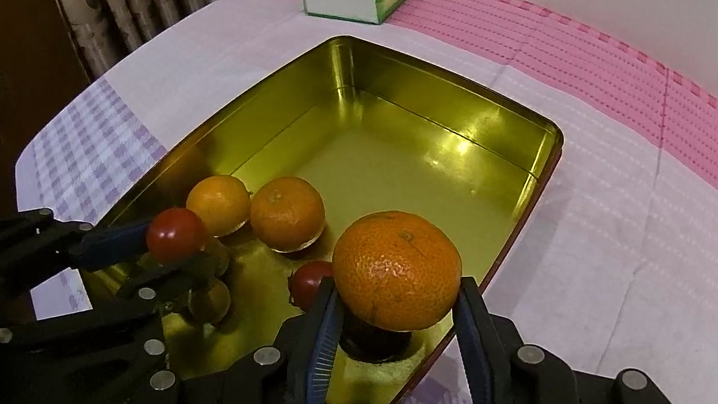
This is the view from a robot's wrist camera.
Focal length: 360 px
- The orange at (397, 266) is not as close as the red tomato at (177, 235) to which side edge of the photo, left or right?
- left
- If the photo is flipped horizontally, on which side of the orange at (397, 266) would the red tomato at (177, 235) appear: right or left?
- right
